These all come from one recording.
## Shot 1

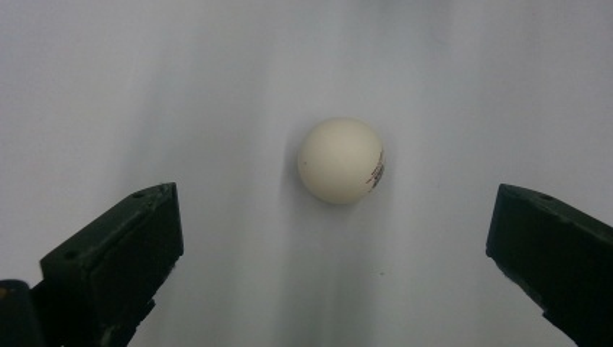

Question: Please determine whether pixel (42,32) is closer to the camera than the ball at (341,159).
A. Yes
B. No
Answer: B.

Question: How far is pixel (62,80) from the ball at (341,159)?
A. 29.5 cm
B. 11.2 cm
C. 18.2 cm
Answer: C.

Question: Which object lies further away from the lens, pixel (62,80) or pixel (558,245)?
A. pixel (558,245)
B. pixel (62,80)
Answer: B.

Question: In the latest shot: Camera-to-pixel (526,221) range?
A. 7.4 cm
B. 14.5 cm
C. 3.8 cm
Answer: A.

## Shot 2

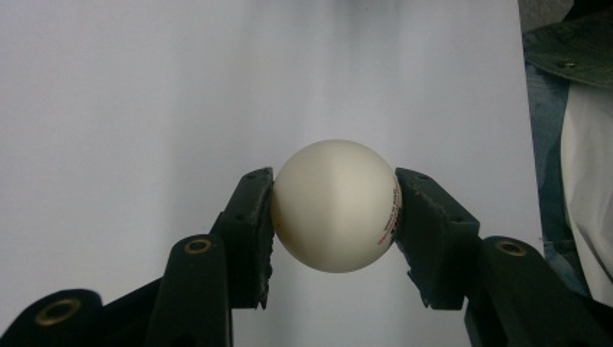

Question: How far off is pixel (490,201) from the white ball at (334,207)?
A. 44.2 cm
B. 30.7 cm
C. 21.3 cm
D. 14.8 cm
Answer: C.

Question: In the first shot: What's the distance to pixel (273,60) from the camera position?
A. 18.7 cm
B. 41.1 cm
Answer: A.

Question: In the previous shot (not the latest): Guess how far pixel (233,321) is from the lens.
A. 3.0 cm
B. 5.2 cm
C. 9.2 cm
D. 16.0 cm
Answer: D.

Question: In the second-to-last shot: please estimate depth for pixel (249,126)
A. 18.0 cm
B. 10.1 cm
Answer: A.

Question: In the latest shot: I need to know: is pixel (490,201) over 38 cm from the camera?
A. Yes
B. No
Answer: B.

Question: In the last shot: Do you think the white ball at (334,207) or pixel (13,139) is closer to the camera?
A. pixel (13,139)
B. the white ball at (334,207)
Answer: B.

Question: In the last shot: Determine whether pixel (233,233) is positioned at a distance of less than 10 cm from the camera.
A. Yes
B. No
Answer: A.

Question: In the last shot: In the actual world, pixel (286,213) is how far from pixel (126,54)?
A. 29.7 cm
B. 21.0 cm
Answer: A.

